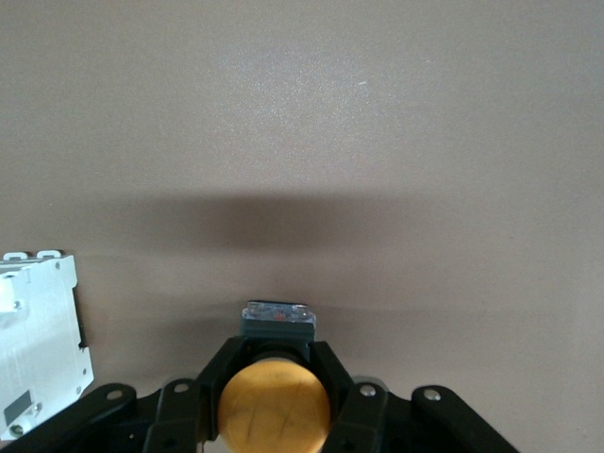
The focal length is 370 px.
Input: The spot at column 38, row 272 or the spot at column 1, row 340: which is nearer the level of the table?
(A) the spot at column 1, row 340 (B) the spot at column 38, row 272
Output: (B)
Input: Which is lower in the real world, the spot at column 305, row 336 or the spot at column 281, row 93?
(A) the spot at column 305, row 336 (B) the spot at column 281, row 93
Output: (B)
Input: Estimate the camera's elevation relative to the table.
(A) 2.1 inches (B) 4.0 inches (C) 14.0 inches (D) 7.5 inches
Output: (D)
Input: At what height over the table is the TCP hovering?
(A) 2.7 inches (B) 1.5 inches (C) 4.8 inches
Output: (B)
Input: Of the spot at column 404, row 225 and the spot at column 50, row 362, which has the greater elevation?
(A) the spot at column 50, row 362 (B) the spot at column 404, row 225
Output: (A)
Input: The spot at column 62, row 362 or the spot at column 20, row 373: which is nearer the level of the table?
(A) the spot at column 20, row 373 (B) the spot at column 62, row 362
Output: (B)
